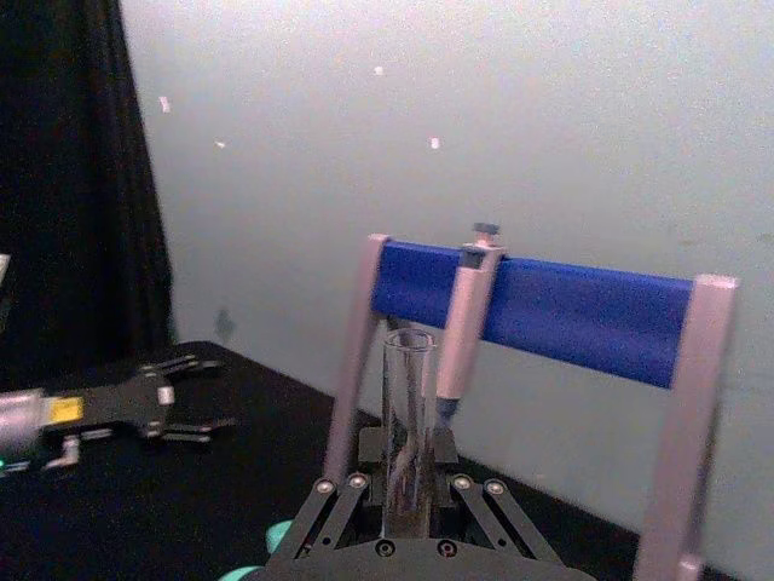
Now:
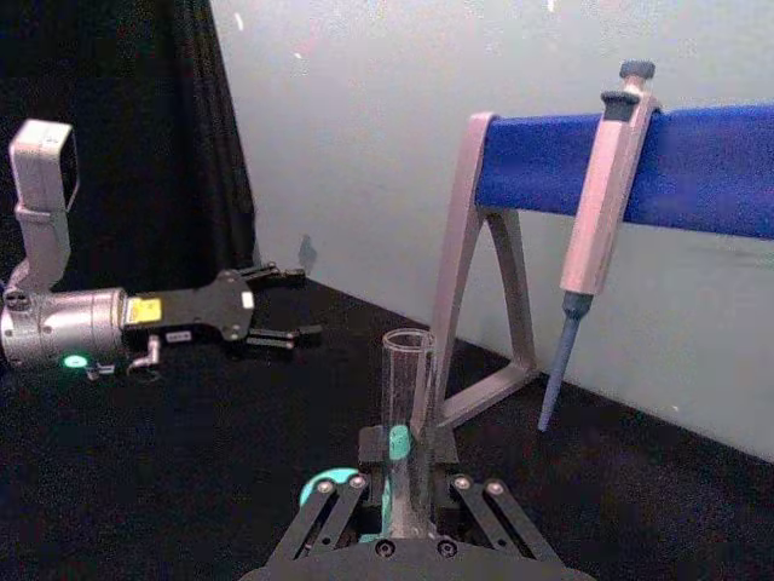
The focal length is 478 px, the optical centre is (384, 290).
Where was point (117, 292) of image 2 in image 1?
[38, 393]
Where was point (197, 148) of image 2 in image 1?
[115, 219]
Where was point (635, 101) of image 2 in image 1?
[484, 254]
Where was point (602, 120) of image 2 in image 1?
[461, 266]
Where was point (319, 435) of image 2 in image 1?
[231, 518]
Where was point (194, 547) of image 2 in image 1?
out of view
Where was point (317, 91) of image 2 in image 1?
[237, 179]
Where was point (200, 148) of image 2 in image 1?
[117, 219]
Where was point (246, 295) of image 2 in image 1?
[164, 391]
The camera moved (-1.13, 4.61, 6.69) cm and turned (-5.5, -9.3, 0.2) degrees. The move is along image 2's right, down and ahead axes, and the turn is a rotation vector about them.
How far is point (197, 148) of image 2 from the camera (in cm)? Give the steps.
In image 1: (115, 219)
Lens distortion: small
Without the rotation = (115, 219) rotated by (5.5, 9.3, -0.2) degrees = (205, 179)
Shift in y = 179 - 148 = 31 px
Pixels from centre = 179 - 290 = -111 px
Depth = (focal length * move down - pixels from centre * move ahead) / shift = (478 * 4.61 - (-111) * 6.69) / 31 = (2203.58 - (-742.59)) / 31 = 2946.17 / 31 = 95.0 cm
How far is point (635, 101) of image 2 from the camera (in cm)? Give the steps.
In image 1: (484, 254)
Lens distortion: small
Without the rotation = (484, 254) rotated by (5.5, 9.3, -0.2) degrees = (570, 204)
Shift in y = 204 - 101 = 103 px
Pixels from centre = 204 - 290 = -86 px
Depth = (focal length * move down - pixels from centre * move ahead) / shift = (478 * 4.61 - (-86) * 6.69) / 103 = (2203.58 - (-575.34)) / 103 = 2778.92 / 103 = 27.0 cm
